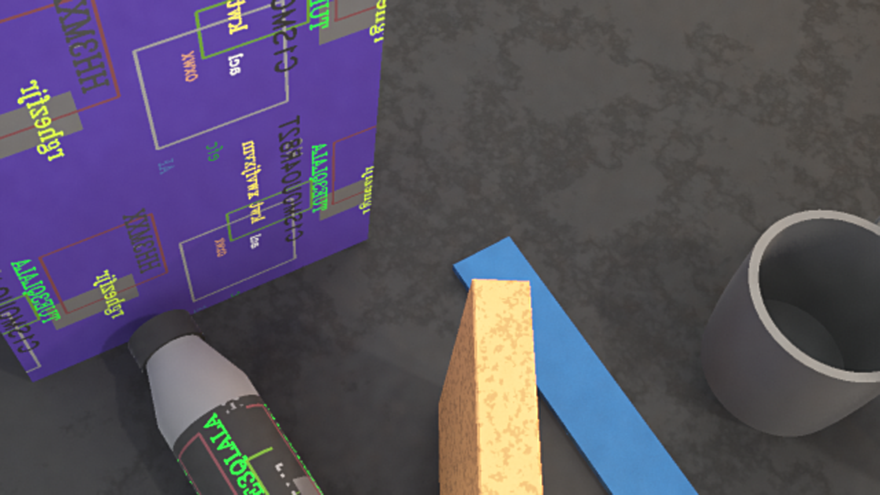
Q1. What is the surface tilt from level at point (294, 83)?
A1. 90°

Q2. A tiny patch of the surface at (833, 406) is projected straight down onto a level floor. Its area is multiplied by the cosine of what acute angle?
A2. 89°

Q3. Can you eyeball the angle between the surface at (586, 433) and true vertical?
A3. 90°

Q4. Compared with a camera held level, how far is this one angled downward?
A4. 60°

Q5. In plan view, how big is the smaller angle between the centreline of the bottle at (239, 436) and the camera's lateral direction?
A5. 55°

